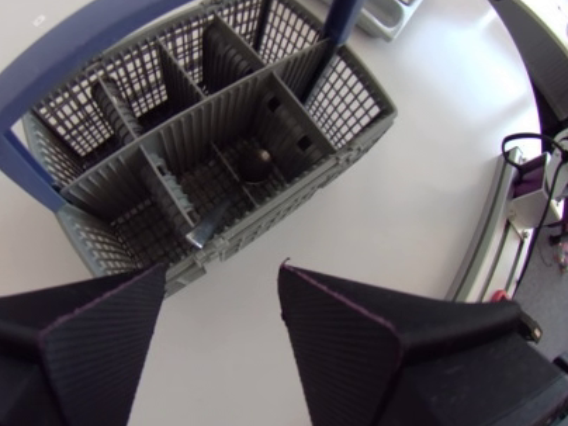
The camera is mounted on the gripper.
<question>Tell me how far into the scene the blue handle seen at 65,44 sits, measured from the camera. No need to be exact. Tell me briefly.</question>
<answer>About 3 inches.</answer>
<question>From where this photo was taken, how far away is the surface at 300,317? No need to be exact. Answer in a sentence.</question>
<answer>It's roughly 4 inches from the lens.</answer>
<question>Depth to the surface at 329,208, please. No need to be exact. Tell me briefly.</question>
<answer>Around 12 inches.</answer>
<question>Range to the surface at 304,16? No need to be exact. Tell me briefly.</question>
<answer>Somewhere near 9 inches.</answer>
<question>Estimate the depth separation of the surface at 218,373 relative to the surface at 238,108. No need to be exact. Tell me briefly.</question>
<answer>About 2 inches.</answer>
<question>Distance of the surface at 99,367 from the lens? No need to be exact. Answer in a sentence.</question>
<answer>It's 2 inches away.</answer>
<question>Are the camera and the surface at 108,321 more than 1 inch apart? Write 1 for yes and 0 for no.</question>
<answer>1</answer>
